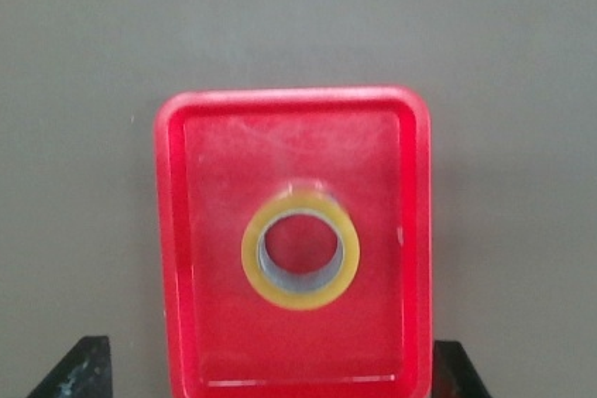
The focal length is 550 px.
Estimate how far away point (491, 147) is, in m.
0.557
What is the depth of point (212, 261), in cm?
56.7
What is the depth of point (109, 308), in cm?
57.2
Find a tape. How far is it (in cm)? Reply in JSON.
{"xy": [288, 290], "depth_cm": 52.5}
